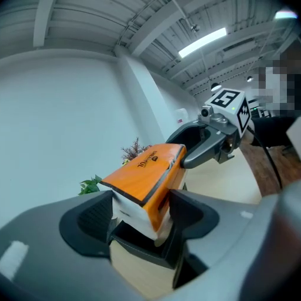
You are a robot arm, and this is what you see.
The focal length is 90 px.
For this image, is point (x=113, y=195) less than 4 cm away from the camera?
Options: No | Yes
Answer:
No
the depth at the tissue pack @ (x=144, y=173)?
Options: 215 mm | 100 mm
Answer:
100 mm
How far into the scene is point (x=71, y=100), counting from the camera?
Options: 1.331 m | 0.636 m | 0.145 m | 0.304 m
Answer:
0.636 m
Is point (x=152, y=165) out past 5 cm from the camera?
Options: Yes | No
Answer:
Yes
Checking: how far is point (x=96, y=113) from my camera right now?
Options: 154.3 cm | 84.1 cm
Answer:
84.1 cm
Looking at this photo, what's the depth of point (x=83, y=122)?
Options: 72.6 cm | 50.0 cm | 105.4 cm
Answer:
72.6 cm
